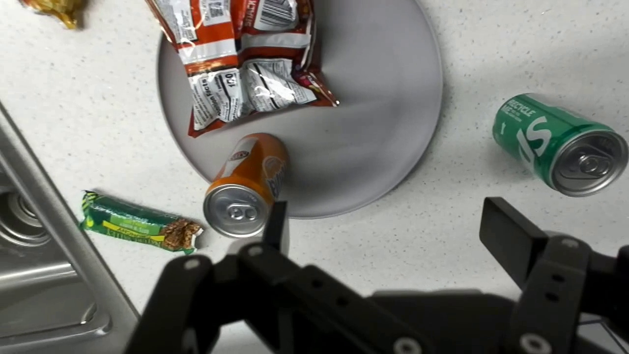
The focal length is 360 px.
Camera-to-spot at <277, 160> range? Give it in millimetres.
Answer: 336 millimeters
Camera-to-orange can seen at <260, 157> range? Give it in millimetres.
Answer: 317 millimeters
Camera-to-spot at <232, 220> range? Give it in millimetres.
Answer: 290 millimeters
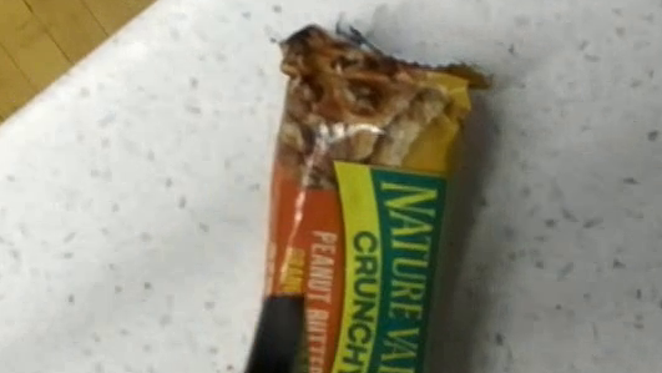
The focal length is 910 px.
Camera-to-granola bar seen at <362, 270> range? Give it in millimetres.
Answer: 203 millimeters
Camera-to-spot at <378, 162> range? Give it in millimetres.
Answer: 199 millimeters
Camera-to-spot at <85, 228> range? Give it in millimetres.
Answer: 237 millimeters
